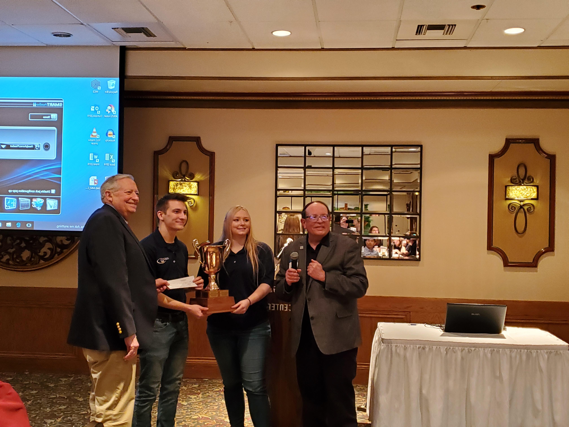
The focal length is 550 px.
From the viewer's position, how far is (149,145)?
550cm

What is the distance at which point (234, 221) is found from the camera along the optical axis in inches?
133

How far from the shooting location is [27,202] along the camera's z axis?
15.8 ft

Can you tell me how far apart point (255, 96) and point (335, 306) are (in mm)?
2636

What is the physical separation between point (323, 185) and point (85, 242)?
9.60 feet

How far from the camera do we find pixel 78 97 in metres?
4.79

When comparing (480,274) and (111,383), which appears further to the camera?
(480,274)

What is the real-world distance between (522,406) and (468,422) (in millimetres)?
349

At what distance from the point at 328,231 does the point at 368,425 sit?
1.59m

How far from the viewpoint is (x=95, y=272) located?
107 inches

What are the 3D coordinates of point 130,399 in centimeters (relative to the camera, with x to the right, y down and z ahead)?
(-80, 96, 282)

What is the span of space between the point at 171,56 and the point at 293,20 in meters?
1.33

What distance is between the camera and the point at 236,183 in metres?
5.42

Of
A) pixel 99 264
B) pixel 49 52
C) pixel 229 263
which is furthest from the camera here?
pixel 49 52

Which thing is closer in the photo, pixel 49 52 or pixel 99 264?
pixel 99 264

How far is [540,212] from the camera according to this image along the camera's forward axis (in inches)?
202

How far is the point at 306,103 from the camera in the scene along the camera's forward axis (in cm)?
534

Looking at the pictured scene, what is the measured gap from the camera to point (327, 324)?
338 cm

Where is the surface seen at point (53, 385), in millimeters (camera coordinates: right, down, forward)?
(-2113, 1575, 4984)

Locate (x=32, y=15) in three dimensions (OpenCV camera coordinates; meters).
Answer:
(-1.90, -1.50, 4.12)

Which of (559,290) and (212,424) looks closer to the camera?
(212,424)

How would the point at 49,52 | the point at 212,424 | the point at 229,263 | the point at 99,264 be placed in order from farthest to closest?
the point at 49,52
the point at 212,424
the point at 229,263
the point at 99,264

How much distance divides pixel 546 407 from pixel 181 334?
7.53ft
